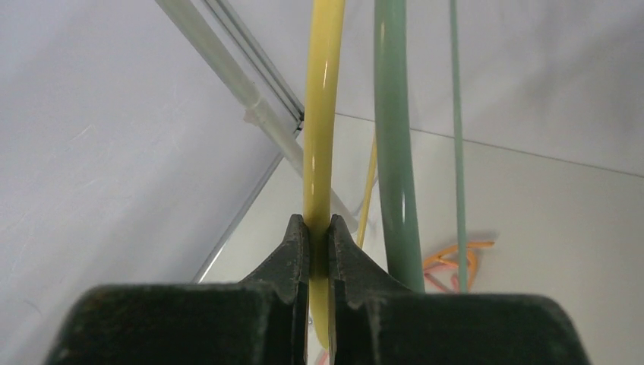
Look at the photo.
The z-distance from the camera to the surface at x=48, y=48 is 47.3 centimetres.
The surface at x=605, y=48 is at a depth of 33.6 centimetres.
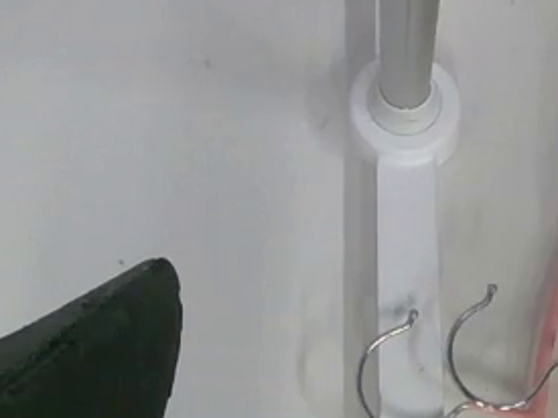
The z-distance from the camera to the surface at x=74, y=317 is 12.1 centimetres.
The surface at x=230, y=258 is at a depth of 44.7 centimetres.
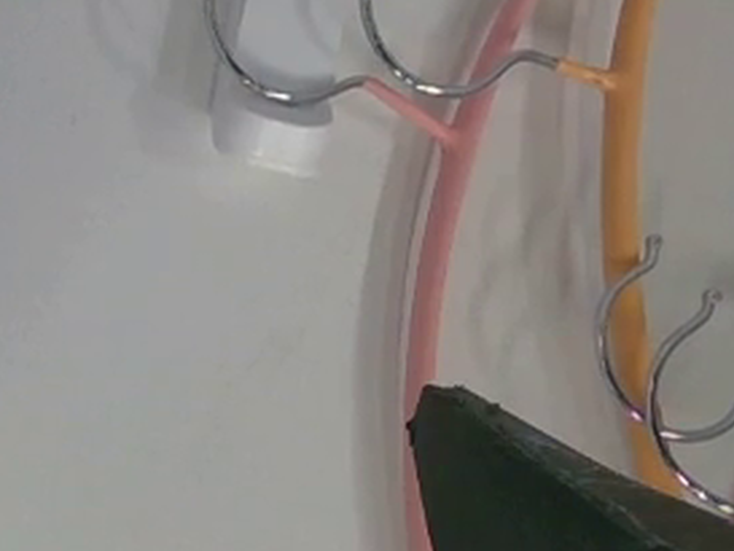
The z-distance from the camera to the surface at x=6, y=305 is 29.6 centimetres.
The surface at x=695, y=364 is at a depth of 35.9 centimetres.
